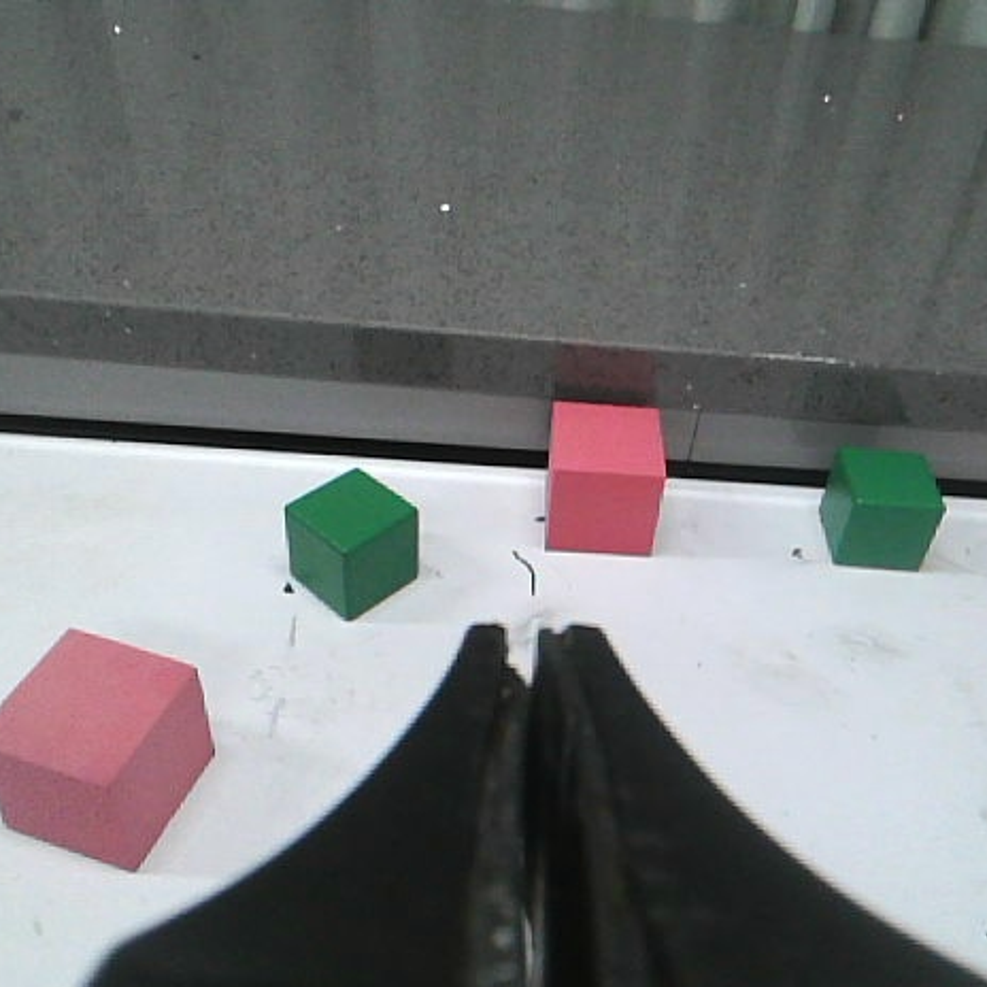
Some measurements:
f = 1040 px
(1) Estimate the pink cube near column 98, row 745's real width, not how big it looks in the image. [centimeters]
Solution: Maybe 7.9 cm.
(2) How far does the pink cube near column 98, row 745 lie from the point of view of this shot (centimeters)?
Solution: About 39.3 cm.
